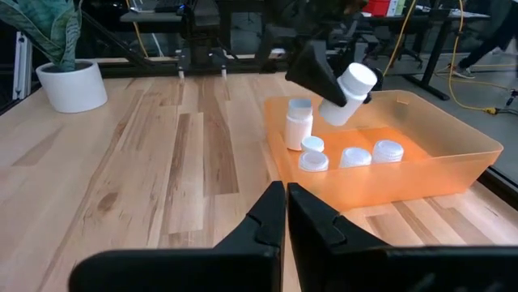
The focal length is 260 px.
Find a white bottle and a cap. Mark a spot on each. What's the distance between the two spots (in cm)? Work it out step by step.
White bottle: at (357, 80), depth ≈ 28.1 cm
Cap: at (313, 161), depth ≈ 27.8 cm
Offset in the image plane ≈ 9.8 cm
Depth offset = 28.1 − 27.8 = 0.3 cm
Distance = √(offset in the image plane² + depth offset²) = √(9.8² + 0.3²) = 9.8 cm
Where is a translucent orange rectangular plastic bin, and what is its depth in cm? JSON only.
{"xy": [346, 187], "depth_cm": 27.9}
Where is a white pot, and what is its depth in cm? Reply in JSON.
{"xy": [74, 88], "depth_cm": 46.8}
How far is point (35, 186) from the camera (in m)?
0.324
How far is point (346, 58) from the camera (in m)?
0.330
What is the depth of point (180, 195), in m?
0.318
